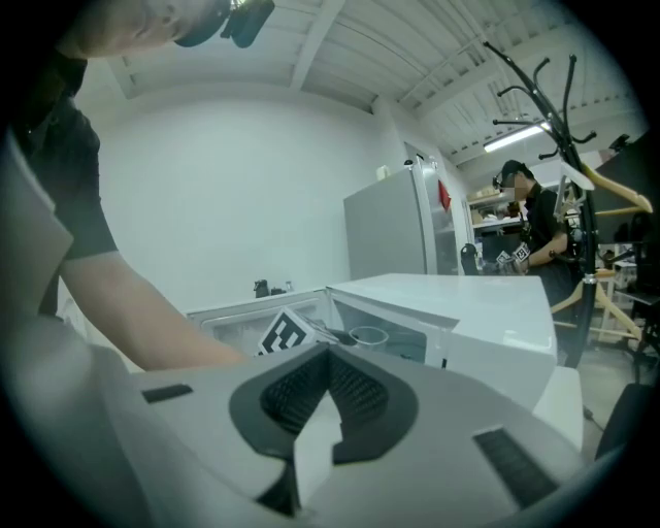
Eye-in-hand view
Can you tell me whether the surface at (443,312) or the cup located at (368,335) is closer to the camera? Reply in plain English.
Measured from the camera, the closer of the surface at (443,312) and the cup located at (368,335) is the surface at (443,312).

As seen in the photo, which lies farther from the camera: the surface at (374,268) or the surface at (388,315)? Reply in plain English.
Of the surface at (374,268) and the surface at (388,315), the more remote from the camera is the surface at (374,268).

dist the surface at (443,312) to the cup located at (368,335) (millimetres)? Reply in plain English.
The segment joining the surface at (443,312) and the cup located at (368,335) has a length of 191 mm.

Work out how far the surface at (393,166) is from the camera's viewpoint. (Unit: millimetres) Reply in plain English.
The distance from the camera to the surface at (393,166) is 1264 mm.

Out of the surface at (260,246) and the surface at (399,302), which one is the farther away? Reply in plain English.
Comparing how far the surface at (260,246) and the surface at (399,302) are from the camera, the farther is the surface at (260,246).

Can you estimate how far the surface at (399,302) is from the surface at (374,268) (millimetres)? Reply in plain English.
As the crow flies, the surface at (374,268) to the surface at (399,302) is 658 mm.

